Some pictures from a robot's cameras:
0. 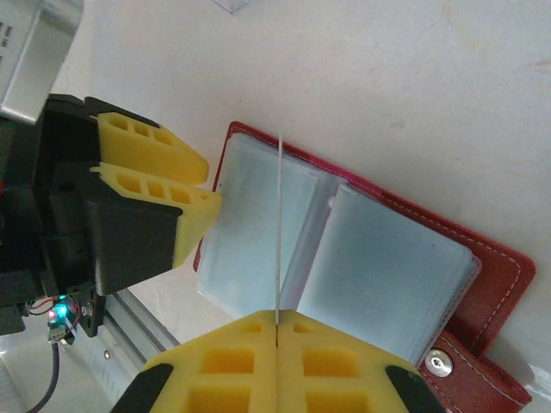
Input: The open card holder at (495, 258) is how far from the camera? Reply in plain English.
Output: 12.0 centimeters from the camera.
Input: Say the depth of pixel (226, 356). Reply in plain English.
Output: I'd estimate 7.2 centimeters.
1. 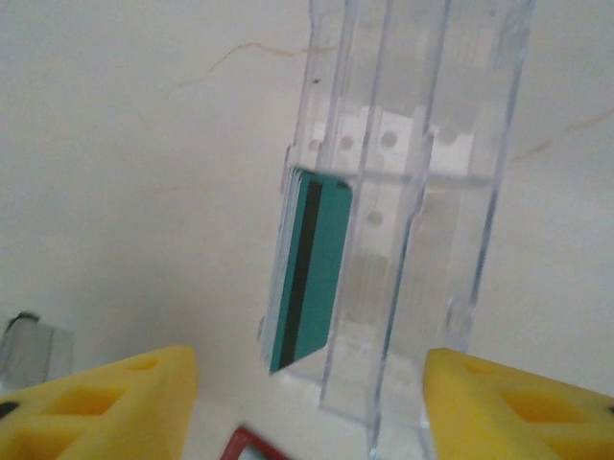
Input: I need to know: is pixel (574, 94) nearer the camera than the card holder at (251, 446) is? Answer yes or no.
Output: Yes.
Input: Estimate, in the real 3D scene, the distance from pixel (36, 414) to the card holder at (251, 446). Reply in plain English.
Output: 21.4 centimeters or so.
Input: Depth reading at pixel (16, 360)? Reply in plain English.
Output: The depth is 14.3 centimeters.
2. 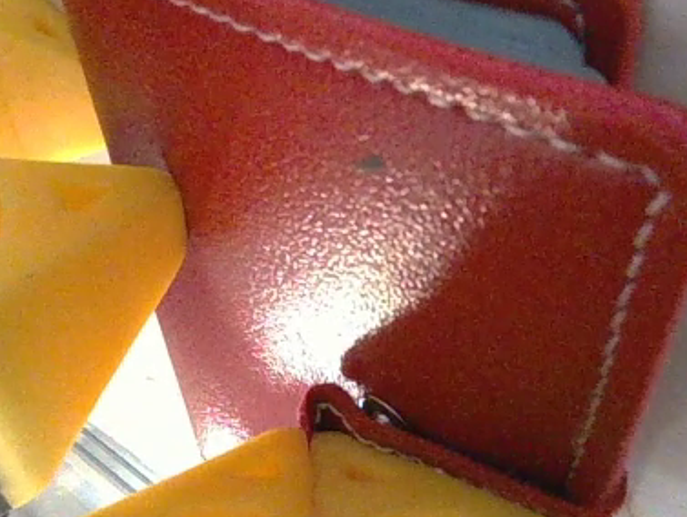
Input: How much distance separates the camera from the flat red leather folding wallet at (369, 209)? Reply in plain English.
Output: 7.1 centimeters from the camera.
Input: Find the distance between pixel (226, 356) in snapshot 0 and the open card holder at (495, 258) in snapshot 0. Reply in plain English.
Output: I'd say 10.2 centimeters.
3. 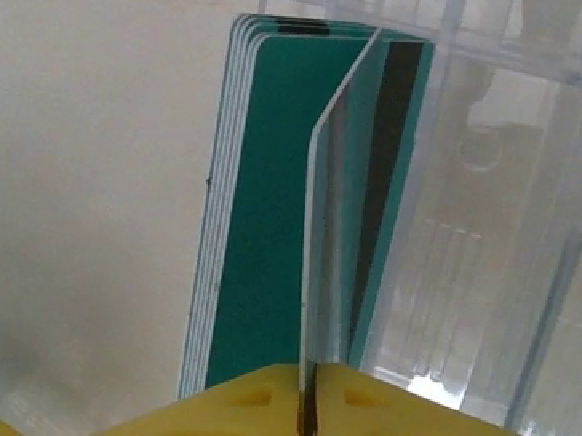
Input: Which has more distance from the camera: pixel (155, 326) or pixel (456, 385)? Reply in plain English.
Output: Pixel (155, 326) sits farther back.
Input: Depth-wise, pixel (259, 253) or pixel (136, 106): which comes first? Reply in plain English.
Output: Pixel (259, 253).
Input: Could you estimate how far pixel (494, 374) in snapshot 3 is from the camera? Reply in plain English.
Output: The depth is 16.9 centimeters.
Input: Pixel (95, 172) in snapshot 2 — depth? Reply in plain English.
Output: Its depth is about 8.1 centimeters.
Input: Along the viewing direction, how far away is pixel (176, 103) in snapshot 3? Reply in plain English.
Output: 18.7 centimeters, roughly.
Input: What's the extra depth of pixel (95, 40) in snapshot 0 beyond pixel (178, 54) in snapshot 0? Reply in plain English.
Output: 8.6 centimeters.
